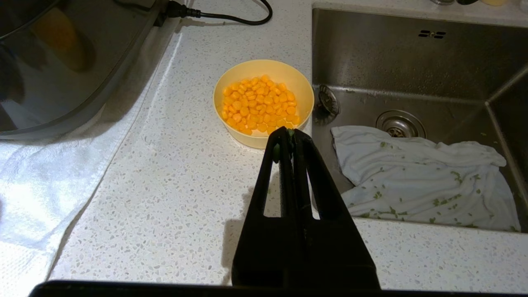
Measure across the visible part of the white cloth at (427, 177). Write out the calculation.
Actual size ≈ 36.0 cm
Endpoints: (341, 169), (507, 185)
Size in the image = √((507 - 341)² + (185 - 169)²) = 167 px
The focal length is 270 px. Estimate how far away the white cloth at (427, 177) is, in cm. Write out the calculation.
Distance from the camera = focal length · actual size / size in the image = 270 · 36.0 / 167 = 58.2 cm
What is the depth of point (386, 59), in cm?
57.4
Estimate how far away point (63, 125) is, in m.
0.279
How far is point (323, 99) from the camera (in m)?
0.632
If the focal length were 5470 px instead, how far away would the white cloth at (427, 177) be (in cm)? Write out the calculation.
Distance from the camera = focal length · actual size / size in the image = 5470 · 36.0 / 167 = 1179.2 cm
